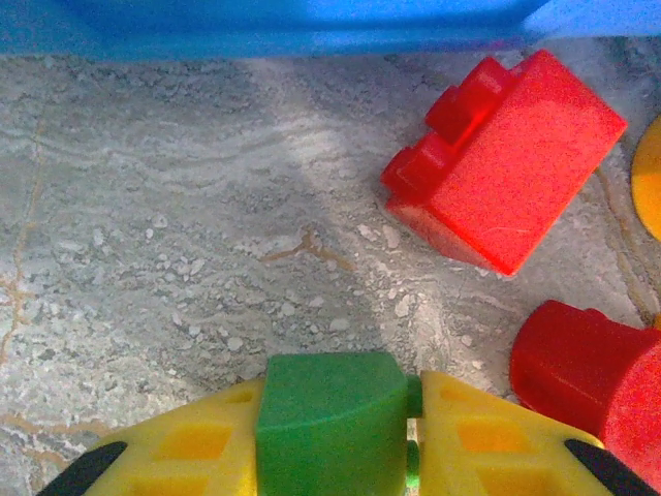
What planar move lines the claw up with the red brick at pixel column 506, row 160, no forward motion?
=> 2.6 cm right / 5.7 cm up
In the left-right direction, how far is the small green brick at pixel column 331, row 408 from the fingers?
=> 0.2 cm left
